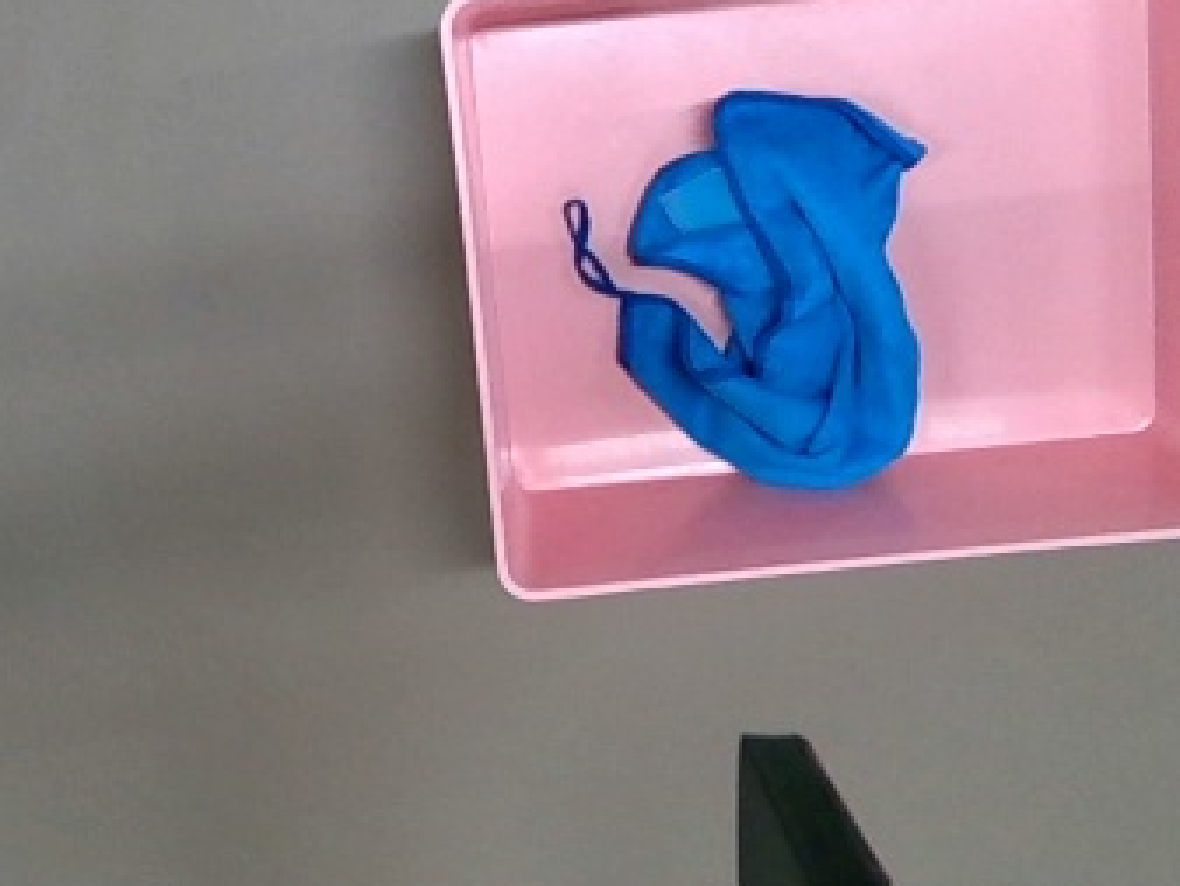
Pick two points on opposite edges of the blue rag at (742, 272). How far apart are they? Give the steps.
True size: about 16.7 cm
Endpoints: (739, 466), (745, 91)
Apparent size = sqrt((745 - 739)^2 + (466 - 91)^2) = 375 px
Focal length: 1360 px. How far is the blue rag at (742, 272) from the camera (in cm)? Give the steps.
Distance = focal length * true size / apparent size = 1360 * 16.7 / 375 = 60.6 cm
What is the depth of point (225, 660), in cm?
66.1
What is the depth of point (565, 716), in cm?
66.2
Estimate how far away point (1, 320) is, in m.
0.635
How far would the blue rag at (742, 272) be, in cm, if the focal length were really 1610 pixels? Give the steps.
Distance = focal length * true size / apparent size = 1610 * 16.7 / 375 = 71.7 cm
